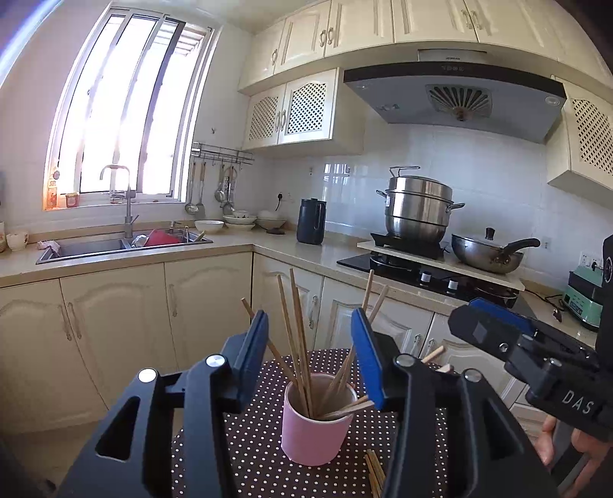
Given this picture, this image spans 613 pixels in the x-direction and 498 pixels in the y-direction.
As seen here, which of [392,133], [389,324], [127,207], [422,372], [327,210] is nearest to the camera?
[422,372]

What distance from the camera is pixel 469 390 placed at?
0.06 m

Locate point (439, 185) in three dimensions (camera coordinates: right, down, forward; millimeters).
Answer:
(492, -268, 759)

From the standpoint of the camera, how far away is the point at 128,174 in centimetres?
85.3

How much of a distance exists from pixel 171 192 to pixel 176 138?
0.36 metres

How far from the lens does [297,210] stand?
1651 millimetres

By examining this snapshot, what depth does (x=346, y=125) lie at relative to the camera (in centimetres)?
109.5

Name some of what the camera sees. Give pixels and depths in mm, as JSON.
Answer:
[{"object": "pink cup", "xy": [314, 433], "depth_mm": 192}, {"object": "dark polka-dot cloth", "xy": [249, 451], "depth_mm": 221}, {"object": "wok", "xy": [489, 252], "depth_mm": 595}, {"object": "sink", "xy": [114, 245], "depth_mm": 840}, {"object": "steamer pot", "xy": [419, 207], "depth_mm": 786}, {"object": "dark kettle", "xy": [311, 221], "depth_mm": 1167}]

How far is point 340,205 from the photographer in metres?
1.43

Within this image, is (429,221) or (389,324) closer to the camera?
(389,324)

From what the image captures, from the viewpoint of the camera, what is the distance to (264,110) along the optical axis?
131.2 centimetres

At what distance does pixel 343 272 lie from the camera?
77.8 cm

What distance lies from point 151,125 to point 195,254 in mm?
949

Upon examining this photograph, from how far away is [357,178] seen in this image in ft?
4.37

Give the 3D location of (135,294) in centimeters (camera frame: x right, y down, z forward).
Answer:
(-60.9, 13.1, 66.7)

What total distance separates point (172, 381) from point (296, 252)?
91.8cm

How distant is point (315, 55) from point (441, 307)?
125.7cm

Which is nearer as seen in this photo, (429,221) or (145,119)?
(429,221)
